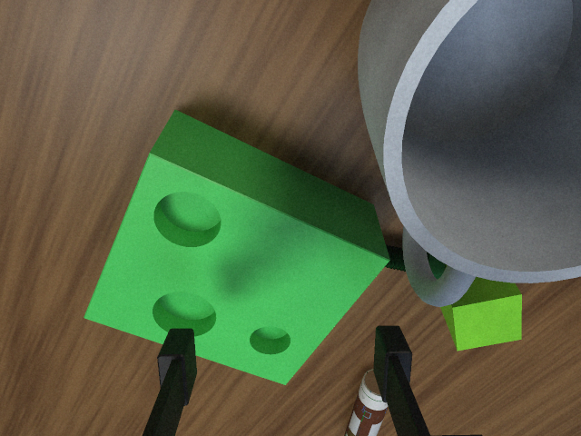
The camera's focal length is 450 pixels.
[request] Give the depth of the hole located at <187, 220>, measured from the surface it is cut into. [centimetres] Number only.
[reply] 1.1
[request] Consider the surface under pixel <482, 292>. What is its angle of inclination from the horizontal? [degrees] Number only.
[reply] 90
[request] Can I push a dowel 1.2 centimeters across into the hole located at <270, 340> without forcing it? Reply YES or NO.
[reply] YES.
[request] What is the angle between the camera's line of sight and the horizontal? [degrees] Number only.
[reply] 56
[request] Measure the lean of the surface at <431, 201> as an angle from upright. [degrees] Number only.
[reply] 1
